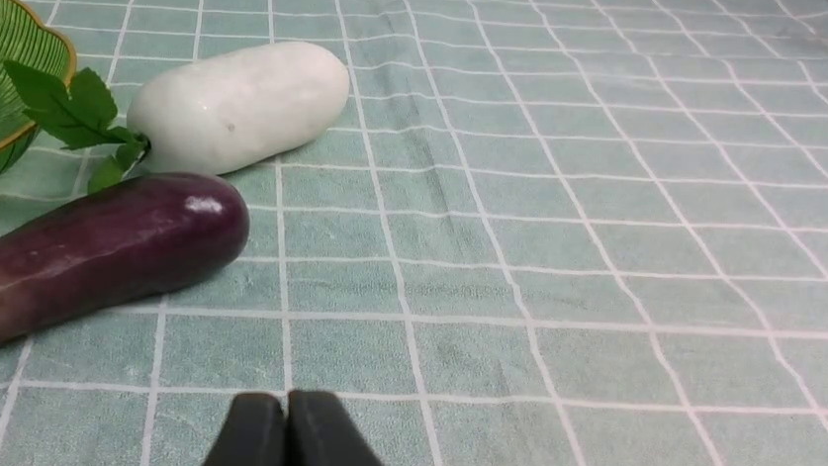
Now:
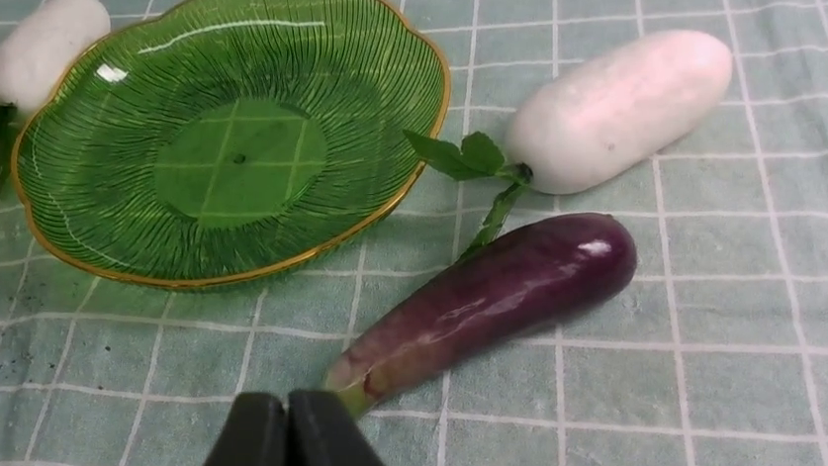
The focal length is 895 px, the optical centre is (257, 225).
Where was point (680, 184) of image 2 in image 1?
[299, 186]
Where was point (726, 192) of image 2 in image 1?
[341, 193]
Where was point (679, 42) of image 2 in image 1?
[301, 47]
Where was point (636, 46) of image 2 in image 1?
[261, 48]
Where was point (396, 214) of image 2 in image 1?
[0, 192]
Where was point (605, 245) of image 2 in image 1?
[218, 205]
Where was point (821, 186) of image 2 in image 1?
[426, 193]
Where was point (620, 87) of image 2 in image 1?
[242, 74]
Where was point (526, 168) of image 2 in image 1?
[145, 140]
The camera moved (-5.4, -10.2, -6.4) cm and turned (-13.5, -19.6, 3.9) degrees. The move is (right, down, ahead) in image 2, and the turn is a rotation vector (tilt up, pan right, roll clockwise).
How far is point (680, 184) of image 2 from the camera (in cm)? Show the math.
Match in image 1: (299, 186)
Lens distortion: small
With the camera's turn undone = (299, 186) rotated by (13.5, 19.6, -3.9) degrees = (623, -60)
Disparity in y = -60 - 184 = -244 px
Pixels from centre = -60 - 225 = -285 px
Depth = (focal length * move down - pixels from centre * move ahead) / disparity = (895 * (-10.2) - (-285) * (-6.4)) / (-244) = (-9129 - 1824) / (-244) = -10953 / (-244) = 44.9 cm
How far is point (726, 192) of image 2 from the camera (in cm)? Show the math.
Match in image 1: (341, 193)
Lens distortion: small
With the camera's turn undone = (341, 193) rotated by (13.5, 19.6, -3.9) degrees = (675, -59)
Disparity in y = -59 - 192 = -251 px
Pixels from centre = -59 - 225 = -284 px
Depth = (focal length * move down - pixels from centre * move ahead) / disparity = (895 * (-10.2) - (-284) * (-6.4)) / (-251) = (-9129 - 1817.6) / (-251) = -10946.6 / (-251) = 43.6 cm
